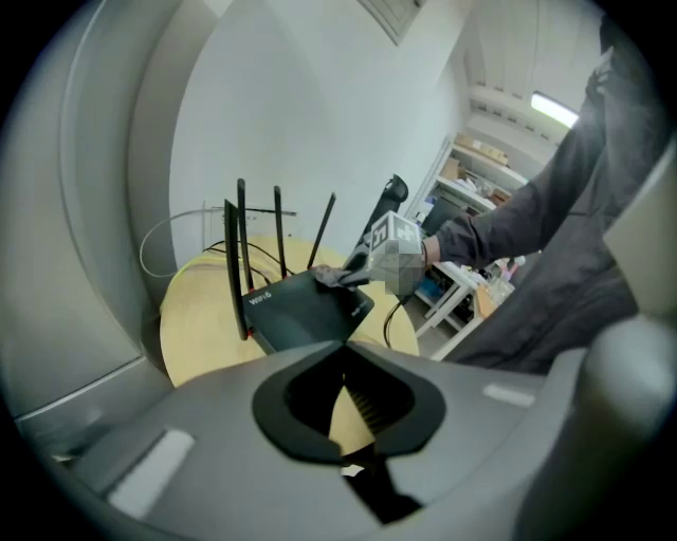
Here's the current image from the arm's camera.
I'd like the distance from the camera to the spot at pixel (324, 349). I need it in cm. 9.4
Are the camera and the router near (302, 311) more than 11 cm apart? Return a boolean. True
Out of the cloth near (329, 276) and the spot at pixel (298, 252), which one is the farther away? spot at pixel (298, 252)
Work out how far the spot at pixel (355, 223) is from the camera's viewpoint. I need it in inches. 34.5
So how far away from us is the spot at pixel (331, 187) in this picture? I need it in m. 0.606
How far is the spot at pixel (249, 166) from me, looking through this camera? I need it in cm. 35.9
